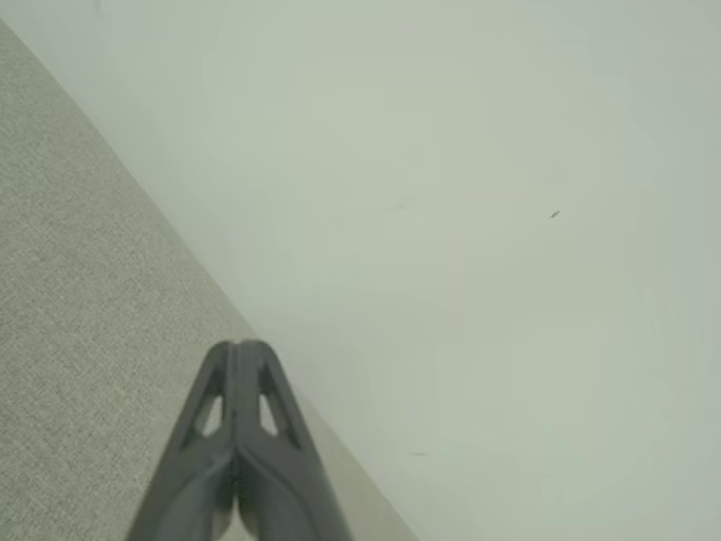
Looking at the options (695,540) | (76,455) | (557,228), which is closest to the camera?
(76,455)

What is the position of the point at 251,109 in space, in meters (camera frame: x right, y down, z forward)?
(-0.097, -0.143, 0.529)

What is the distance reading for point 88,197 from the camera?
28.3 cm

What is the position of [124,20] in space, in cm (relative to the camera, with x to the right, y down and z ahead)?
(-20.4, -22.0, 49.8)

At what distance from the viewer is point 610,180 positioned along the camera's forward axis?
0.553 metres

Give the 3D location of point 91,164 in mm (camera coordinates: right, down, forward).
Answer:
(-145, -58, 305)

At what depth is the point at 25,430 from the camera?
179 millimetres

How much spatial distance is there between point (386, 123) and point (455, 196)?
9.0 cm

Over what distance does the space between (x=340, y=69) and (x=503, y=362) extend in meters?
0.322

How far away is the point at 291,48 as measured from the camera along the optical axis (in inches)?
20.10

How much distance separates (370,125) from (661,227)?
0.857ft

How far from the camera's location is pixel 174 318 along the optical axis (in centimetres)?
29.3

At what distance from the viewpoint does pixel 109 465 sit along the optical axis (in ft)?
0.672

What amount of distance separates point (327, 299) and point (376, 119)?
178 millimetres

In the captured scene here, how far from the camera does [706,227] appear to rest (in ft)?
1.864

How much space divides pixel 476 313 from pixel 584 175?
0.152 metres

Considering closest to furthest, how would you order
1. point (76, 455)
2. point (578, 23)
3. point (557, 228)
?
point (76, 455) → point (578, 23) → point (557, 228)

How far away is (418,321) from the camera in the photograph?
2.004ft

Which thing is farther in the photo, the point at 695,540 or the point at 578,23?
the point at 695,540

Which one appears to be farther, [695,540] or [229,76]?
[695,540]

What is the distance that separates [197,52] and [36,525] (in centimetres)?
44.0

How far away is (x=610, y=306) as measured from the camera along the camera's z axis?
60.0 cm
